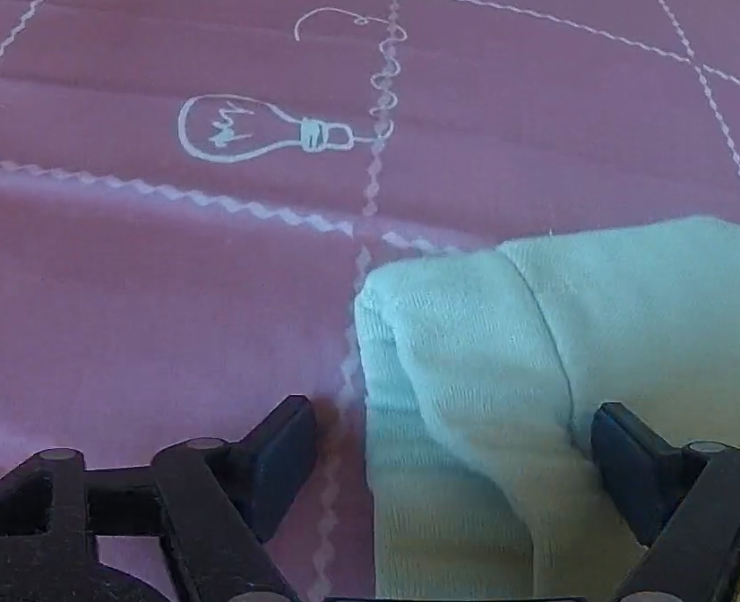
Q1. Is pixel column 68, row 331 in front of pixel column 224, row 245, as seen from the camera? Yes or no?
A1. Yes.

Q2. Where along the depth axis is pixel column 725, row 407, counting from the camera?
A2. Approx. 135 mm.

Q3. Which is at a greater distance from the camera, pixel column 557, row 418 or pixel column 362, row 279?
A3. Pixel column 362, row 279.

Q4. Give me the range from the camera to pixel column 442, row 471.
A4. Approx. 125 mm.

